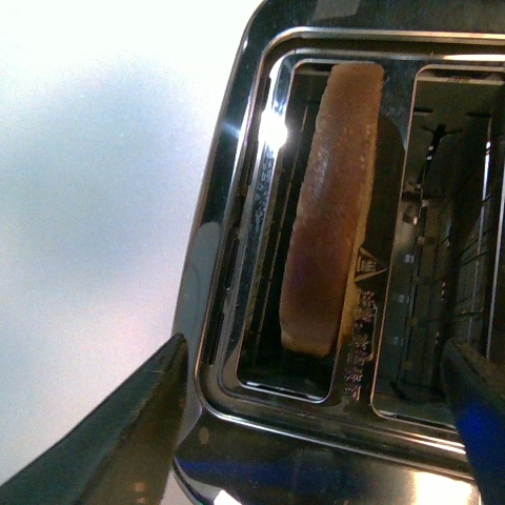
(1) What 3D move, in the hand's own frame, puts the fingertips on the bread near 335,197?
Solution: 0.011 m to the right, then 0.017 m up, then 0.056 m forward.
